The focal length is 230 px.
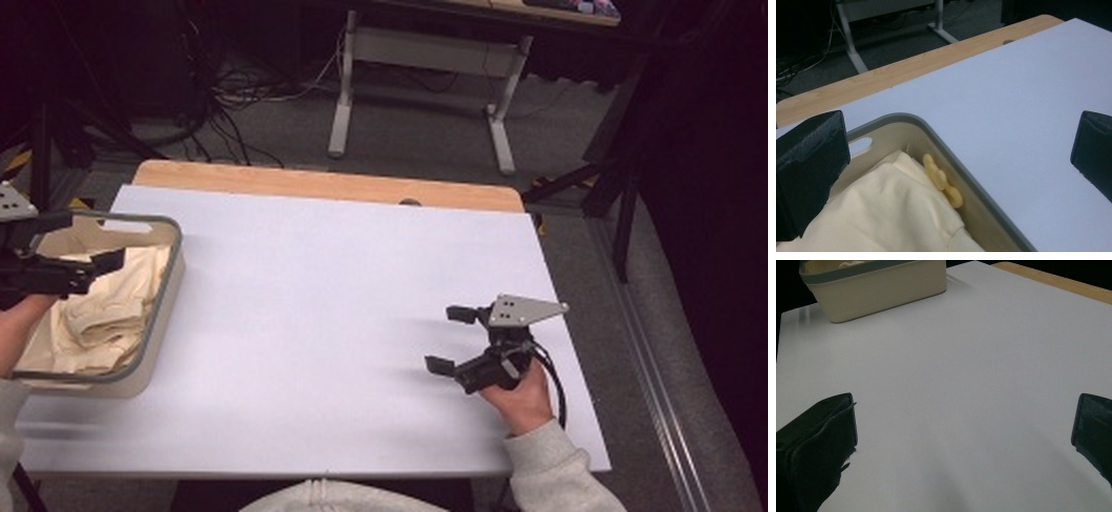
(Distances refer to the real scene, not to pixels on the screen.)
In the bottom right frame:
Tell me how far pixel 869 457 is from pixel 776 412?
0.142 m

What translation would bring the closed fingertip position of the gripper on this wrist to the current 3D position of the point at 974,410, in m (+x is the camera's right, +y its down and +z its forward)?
(0.022, 0.019, 0.119)

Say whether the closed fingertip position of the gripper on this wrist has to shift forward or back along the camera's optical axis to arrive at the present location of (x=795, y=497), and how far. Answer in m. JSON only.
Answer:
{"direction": "back", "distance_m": 0.057}

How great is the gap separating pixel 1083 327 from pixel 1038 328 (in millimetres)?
61

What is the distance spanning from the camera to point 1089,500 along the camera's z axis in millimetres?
159

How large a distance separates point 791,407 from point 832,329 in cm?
18.5

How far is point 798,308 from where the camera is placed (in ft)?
1.629

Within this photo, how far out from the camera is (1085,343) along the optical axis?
0.962ft

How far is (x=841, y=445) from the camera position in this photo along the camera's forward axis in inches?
2.84

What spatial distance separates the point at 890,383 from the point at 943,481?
0.458 ft

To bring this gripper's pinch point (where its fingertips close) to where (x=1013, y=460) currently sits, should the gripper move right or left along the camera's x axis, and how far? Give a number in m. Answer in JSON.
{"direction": "right", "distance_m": 0.048}

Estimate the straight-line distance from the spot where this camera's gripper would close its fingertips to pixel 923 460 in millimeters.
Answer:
106

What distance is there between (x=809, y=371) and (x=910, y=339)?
0.485ft

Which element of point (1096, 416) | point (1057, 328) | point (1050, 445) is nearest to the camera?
point (1096, 416)

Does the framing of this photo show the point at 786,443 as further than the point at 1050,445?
No

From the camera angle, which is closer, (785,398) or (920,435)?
(920,435)

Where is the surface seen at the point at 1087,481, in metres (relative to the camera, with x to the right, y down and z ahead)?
(0.106, 0.071, 0.168)

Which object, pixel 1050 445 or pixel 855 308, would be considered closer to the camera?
pixel 1050 445

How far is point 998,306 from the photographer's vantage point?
0.399 meters

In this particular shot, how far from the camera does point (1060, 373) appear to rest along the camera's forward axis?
258mm

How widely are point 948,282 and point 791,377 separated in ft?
1.220

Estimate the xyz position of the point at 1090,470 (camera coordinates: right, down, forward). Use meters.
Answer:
(0.113, 0.065, 0.174)

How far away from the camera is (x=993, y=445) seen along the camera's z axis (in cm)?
20.0

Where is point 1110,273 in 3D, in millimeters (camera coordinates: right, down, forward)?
(1006, -683, 1367)

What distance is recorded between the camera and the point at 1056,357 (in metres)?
0.278

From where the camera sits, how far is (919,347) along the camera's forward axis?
0.328 m

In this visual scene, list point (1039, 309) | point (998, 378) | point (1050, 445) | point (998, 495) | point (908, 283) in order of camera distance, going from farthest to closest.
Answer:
point (908, 283) > point (1039, 309) > point (998, 378) > point (1050, 445) > point (998, 495)
